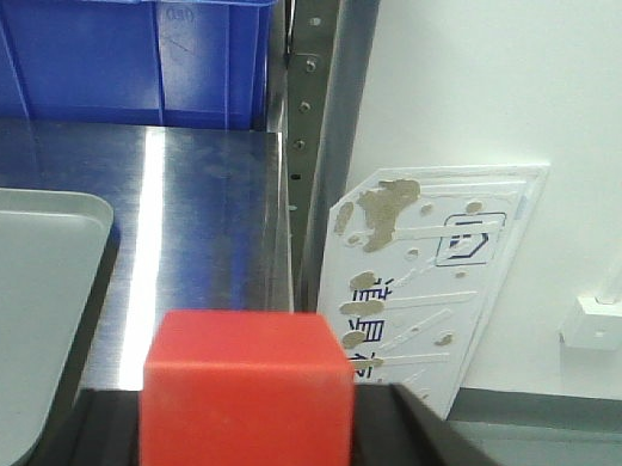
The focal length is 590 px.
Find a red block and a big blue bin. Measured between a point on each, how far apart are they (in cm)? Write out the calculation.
Red block: at (248, 391), depth: about 8.8 cm
Big blue bin: at (146, 62), depth: about 53.5 cm
Difference across the image: about 22.0 cm
Depth difference = 53.5 - 8.8 = 44.7 cm
Straight-line distance = sqrt(difference across the image^2 + depth difference^2) = sqrt(22.0^2 + 44.7^2) = 49.8 cm
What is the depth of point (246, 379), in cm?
8.8
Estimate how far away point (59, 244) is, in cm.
42.3
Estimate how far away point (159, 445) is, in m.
0.090
